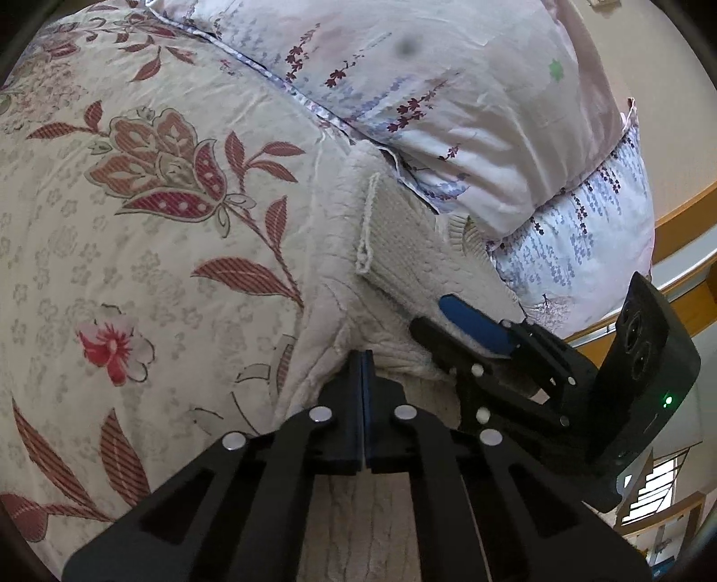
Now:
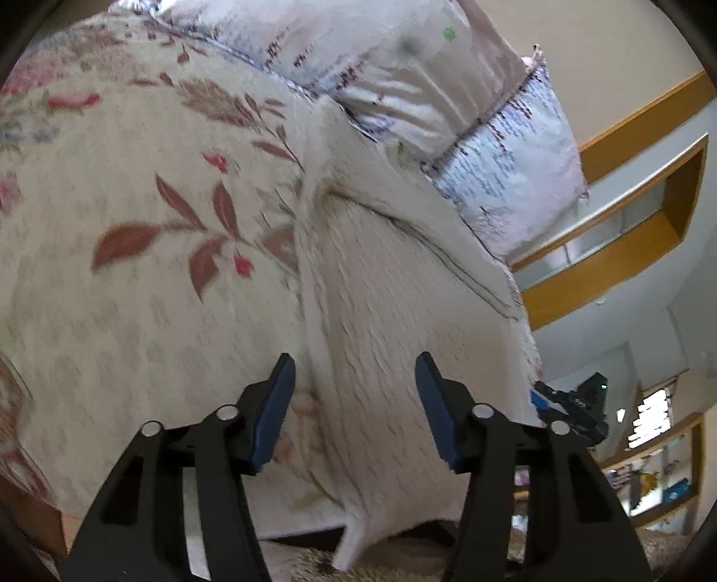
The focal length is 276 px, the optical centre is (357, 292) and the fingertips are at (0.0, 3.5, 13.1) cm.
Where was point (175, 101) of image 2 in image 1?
[80, 170]
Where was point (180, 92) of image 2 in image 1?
[100, 145]
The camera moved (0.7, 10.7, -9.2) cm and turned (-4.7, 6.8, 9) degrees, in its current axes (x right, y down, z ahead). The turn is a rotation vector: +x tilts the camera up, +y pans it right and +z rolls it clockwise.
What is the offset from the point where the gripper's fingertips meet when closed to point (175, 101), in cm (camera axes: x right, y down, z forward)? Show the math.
In image 1: (80, 170)
Lens distortion: too large to triangulate
Depth by eye ≈ 13.4 cm
Right of the camera ≈ -13.5 cm
Down from the camera ≈ -14.3 cm
Offset = (right, down, depth) - fingertips = (-13.5, -14.3, 13.4) - (0.0, 3.5, 13.1) = (-13.5, -17.8, 0.3) cm
Would the fingertips close on that exact spot? no
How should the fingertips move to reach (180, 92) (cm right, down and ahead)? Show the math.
In image 1: (100, 145)
Lens distortion: too large to triangulate
Depth by eye ≈ 14.0 cm
Right of the camera ≈ -14.0 cm
Down from the camera ≈ -15.9 cm
Offset = (right, down, depth) - fingertips = (-14.0, -15.9, 14.0) - (0.0, 3.5, 13.1) = (-14.0, -19.4, 0.9) cm
Would the fingertips close on that exact spot? no
